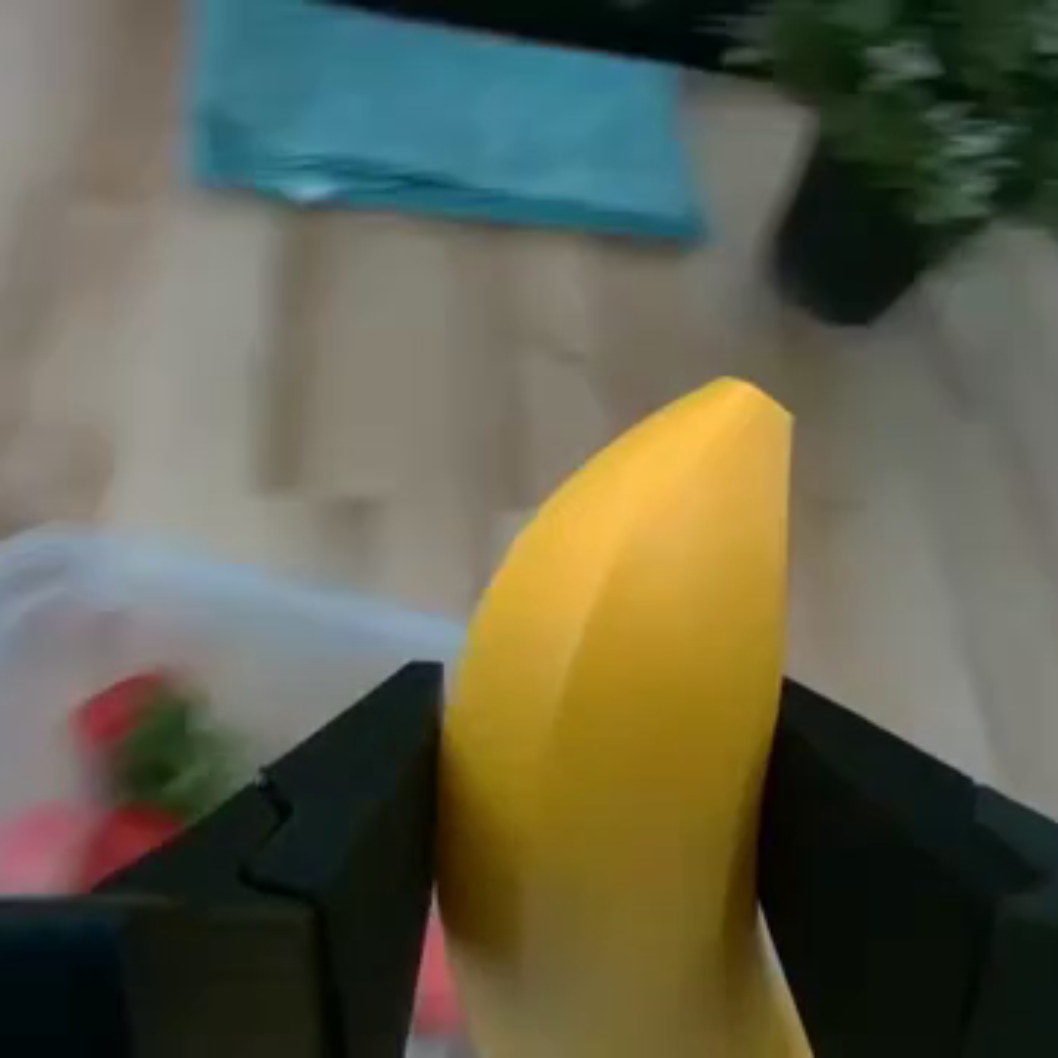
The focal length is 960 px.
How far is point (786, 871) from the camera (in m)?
0.086
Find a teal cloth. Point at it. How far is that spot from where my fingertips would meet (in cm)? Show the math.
Where the fingertips would meet: pixel (587, 704), depth ≈ 11.0 cm
Teal cloth: pixel (377, 113), depth ≈ 43.9 cm
Forward = object depth - fingertip depth = 43.9 - 11.0 = 32.9 cm
Right of the fingertips ≈ -6.6 cm
Down from the fingertips ≈ -21.6 cm
Straight-line distance = √(forward² + right² + down²) = √(32.9² + (-6.6)² + (-21.6)²) = 39.9 cm
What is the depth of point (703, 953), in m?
0.092
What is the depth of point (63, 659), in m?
0.296
